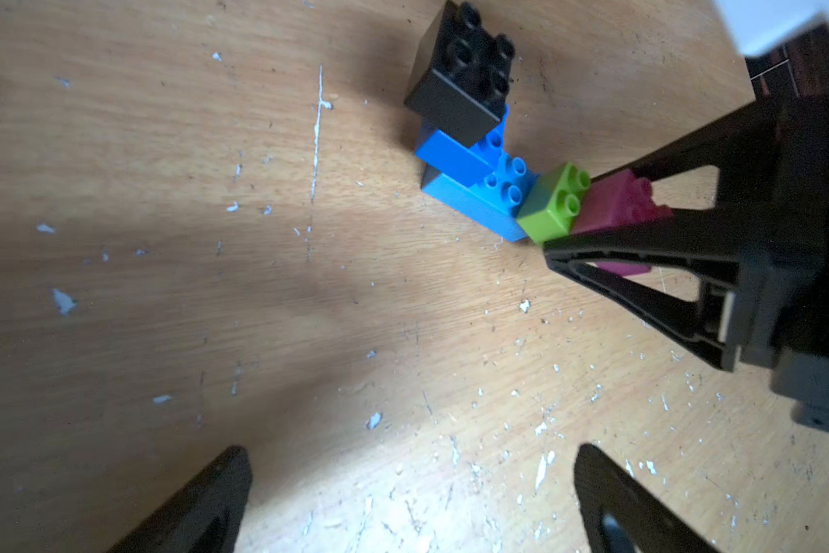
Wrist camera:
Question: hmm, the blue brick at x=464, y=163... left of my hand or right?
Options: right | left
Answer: right

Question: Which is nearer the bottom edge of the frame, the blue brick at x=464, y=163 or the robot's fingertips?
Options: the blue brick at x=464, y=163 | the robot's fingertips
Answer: the robot's fingertips

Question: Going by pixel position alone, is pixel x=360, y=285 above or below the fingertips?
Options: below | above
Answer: above

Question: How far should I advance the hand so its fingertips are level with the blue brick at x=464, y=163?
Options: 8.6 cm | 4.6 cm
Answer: 8.6 cm

